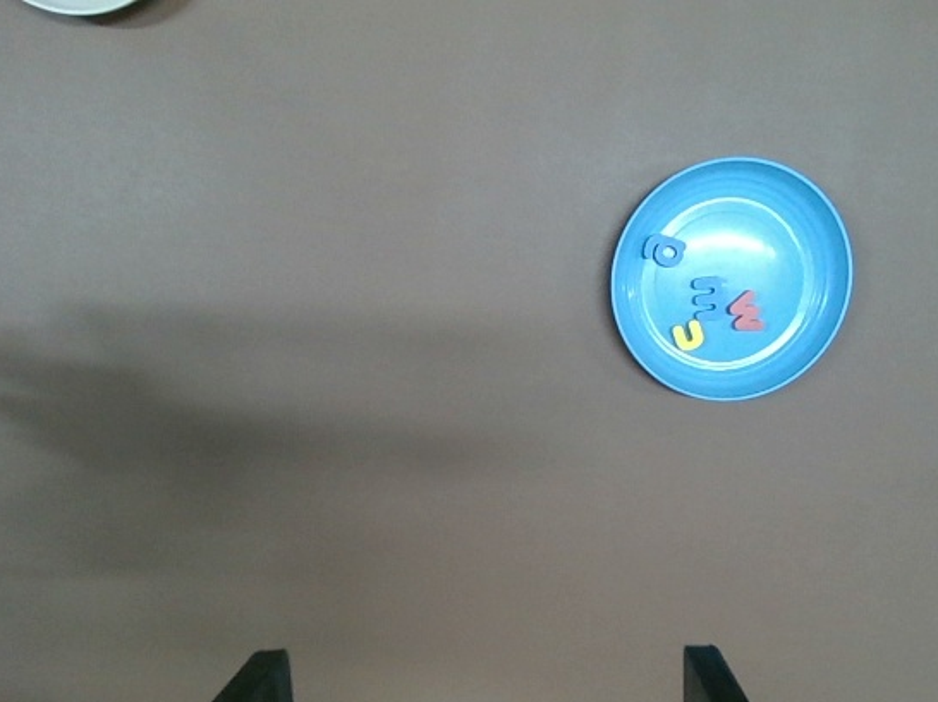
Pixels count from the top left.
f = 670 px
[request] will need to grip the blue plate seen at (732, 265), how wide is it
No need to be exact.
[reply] 19 centimeters
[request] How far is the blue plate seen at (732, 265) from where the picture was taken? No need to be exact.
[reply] 56 centimeters
